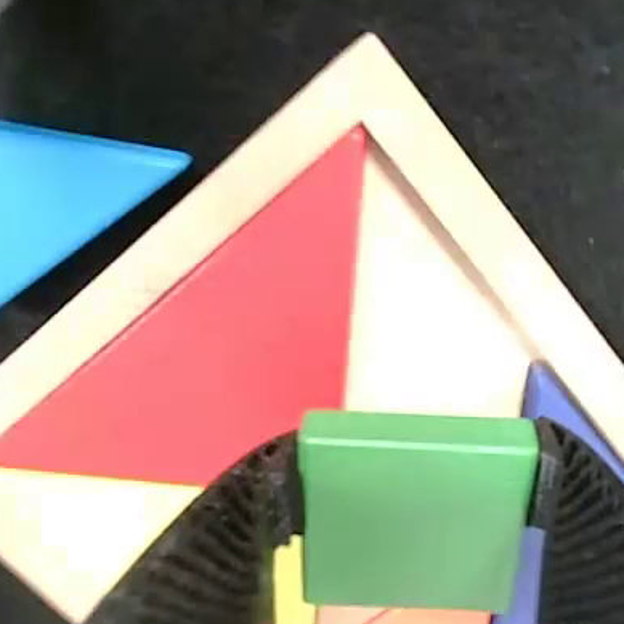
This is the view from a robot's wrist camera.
[INFO] gripper opening for the green square at (416,507): 1.5 inches
[INFO] spatial distance the big red triangle at (218,356) to the green square at (416,507): 1.8 inches
[INFO] the big red triangle at (218,356) depth from viewpoint: 5.4 inches
[INFO] the green square at (416,507) camera range: 4.8 inches
